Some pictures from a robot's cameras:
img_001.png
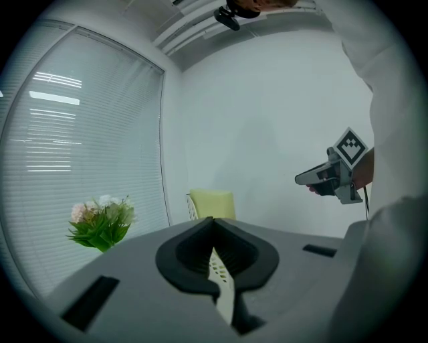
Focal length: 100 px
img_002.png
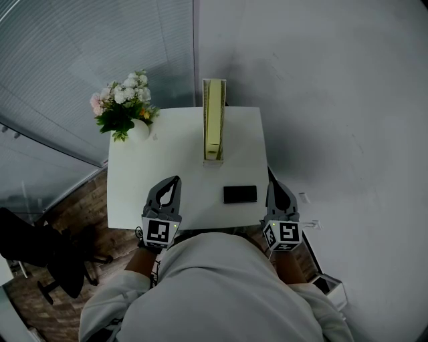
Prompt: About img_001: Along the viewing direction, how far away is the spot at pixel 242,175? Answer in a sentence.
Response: The camera is 77.3 cm from the spot at pixel 242,175.

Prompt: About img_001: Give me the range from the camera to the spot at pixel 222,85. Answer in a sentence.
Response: Its depth is about 85.9 cm.

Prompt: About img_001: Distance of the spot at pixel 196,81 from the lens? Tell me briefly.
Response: Roughly 101.2 cm from the viewpoint.

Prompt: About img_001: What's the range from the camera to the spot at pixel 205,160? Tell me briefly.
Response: Depth: 92.6 cm.

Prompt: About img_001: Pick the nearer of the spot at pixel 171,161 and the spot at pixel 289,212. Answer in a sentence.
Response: The spot at pixel 289,212 sits closer.

